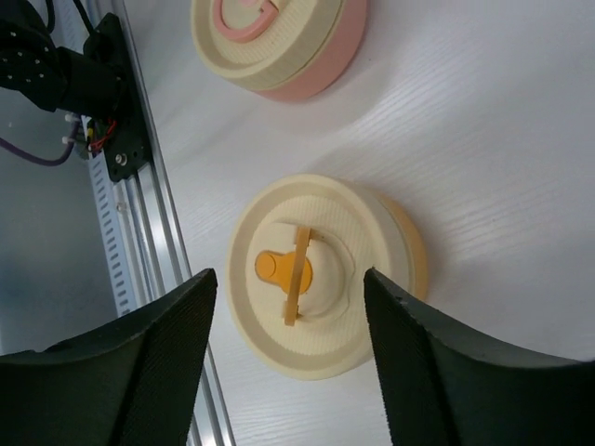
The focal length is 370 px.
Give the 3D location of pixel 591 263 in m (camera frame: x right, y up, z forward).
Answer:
(0.152, -0.019, 0.185)

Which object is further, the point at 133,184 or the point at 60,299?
the point at 60,299

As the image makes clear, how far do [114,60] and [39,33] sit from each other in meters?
0.106

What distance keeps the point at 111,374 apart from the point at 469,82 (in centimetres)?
23.7

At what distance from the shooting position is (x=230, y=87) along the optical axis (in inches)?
13.06

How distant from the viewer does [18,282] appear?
1.886ft

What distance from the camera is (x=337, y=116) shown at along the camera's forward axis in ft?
0.885

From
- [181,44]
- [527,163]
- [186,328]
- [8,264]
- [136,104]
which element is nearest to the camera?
[186,328]

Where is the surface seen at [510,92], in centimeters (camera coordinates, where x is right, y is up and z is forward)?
(12.3, 7.7, 20.8)

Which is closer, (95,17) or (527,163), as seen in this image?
(527,163)

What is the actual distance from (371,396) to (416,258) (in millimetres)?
108

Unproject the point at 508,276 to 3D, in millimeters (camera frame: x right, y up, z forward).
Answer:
(120, -29, 206)

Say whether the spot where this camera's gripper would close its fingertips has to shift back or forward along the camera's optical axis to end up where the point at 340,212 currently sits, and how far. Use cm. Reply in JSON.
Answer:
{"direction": "forward", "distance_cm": 5.0}

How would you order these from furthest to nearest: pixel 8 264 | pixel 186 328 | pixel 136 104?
1. pixel 8 264
2. pixel 136 104
3. pixel 186 328

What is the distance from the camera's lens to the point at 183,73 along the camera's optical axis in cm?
36.9

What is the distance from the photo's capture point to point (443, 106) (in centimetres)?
22.8

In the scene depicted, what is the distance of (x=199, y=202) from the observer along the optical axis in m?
0.351

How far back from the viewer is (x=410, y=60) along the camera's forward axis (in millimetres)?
241

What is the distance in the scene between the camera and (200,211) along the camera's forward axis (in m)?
0.350

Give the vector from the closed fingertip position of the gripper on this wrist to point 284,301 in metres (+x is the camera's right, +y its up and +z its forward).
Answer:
(-0.003, -0.023, 0.060)

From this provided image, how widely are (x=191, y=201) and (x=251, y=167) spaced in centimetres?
8.1

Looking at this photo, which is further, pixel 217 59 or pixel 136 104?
pixel 136 104

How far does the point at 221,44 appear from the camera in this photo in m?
0.253

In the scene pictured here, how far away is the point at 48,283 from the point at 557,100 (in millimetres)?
608

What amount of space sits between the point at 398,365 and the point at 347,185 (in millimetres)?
111

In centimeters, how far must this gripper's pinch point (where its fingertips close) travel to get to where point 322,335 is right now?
6.6

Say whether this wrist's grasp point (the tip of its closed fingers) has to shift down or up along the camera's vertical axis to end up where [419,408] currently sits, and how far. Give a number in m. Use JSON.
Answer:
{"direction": "down", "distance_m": 0.023}
